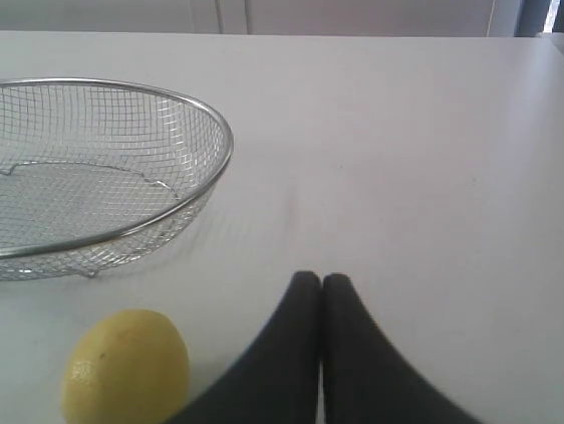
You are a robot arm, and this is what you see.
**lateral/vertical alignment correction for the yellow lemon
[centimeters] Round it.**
9 centimeters left, 9 centimeters down

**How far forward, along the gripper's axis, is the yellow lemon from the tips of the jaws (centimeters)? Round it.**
8 centimeters

